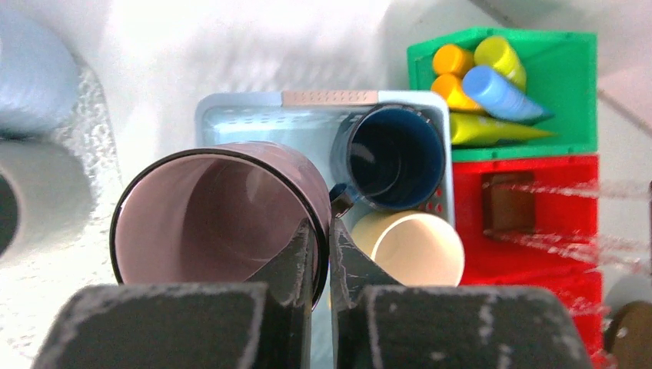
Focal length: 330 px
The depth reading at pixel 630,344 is 44.8 cm.
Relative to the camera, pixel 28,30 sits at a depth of 23.8 cm.
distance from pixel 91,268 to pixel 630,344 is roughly 66.2 cm
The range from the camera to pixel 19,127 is 25.7 cm.
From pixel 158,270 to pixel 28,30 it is 23.1 cm.
